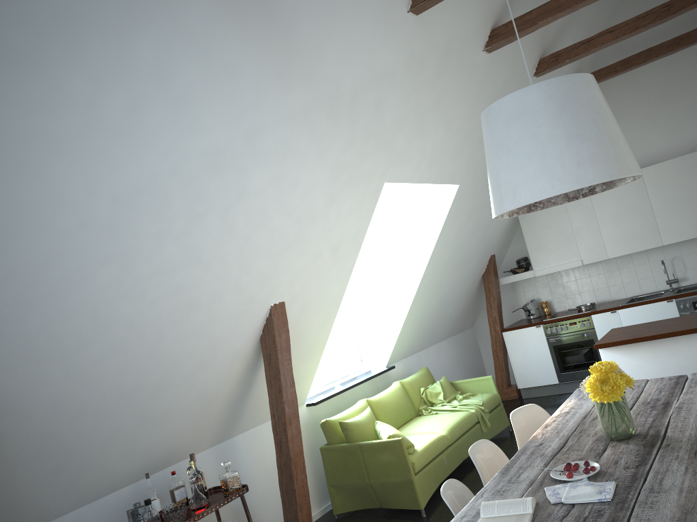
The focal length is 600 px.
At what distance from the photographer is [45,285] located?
2765mm

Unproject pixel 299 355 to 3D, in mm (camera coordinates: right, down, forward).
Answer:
(-406, 775, 4962)

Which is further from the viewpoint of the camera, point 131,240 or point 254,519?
point 254,519

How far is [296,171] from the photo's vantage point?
12.6 feet

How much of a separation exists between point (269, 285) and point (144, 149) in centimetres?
155

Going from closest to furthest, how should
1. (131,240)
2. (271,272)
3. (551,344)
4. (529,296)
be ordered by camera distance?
(131,240) < (271,272) < (551,344) < (529,296)

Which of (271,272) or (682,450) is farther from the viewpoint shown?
(271,272)

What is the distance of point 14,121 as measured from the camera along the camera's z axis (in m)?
2.33

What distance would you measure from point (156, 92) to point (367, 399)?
148 inches

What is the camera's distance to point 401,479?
15.6ft

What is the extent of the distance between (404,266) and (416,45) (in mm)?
2654

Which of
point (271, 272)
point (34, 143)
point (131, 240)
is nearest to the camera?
point (34, 143)

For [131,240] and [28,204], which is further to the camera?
[131,240]

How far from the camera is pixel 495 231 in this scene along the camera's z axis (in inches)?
295

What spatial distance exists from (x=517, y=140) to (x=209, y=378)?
8.53 ft

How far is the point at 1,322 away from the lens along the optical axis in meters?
2.68

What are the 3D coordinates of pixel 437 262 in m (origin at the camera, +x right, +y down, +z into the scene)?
(0.95, 0.02, 6.44)

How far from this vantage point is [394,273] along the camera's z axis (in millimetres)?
6468

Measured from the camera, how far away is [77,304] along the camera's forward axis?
2956mm

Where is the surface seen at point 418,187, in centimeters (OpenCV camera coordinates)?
(63, -67, 544)

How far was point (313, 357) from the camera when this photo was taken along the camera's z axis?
5180mm

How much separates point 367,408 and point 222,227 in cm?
259

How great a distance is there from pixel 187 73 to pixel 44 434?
79.2 inches
